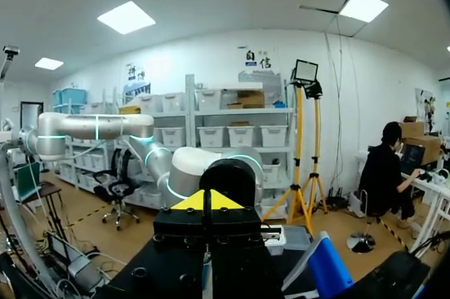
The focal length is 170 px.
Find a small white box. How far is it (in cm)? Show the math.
Location: (211, 134)
Endpoints: (200, 136), (223, 136)
Apparent size = 223 − 200 = 23 px
True size ≈ 25.1 cm
Depth = focal length × true size ÷ apparent size = 170 × 25.1 ÷ 23 = 185.5 cm
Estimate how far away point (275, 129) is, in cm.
170.5
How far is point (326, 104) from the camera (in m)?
2.005
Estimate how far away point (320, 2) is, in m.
1.299
